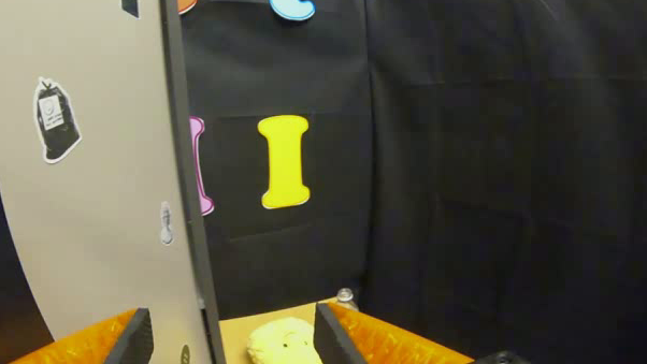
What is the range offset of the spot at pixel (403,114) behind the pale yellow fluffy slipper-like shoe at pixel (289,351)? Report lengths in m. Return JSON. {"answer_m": 0.496}
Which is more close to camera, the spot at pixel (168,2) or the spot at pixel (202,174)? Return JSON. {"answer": "spot at pixel (168,2)"}
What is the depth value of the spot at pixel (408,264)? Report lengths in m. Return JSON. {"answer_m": 1.183}
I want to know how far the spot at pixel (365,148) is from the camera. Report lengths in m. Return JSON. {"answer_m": 1.208}
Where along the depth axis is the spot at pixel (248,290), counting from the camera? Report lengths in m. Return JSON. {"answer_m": 1.128}
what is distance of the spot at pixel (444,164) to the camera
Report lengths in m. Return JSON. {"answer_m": 1.003}
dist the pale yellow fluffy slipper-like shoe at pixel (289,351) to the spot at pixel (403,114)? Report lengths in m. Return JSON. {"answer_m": 0.858}
